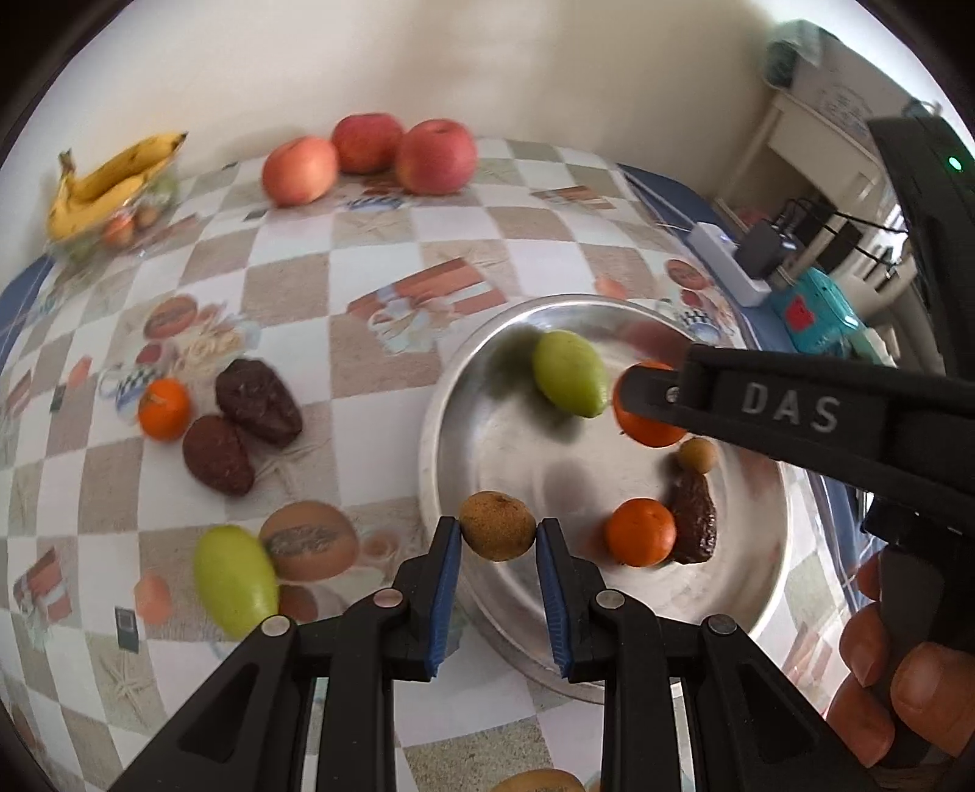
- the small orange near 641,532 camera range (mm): 167
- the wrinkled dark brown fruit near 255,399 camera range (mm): 159
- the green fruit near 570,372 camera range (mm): 195
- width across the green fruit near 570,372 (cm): 5.1
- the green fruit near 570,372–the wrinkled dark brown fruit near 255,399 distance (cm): 16.4
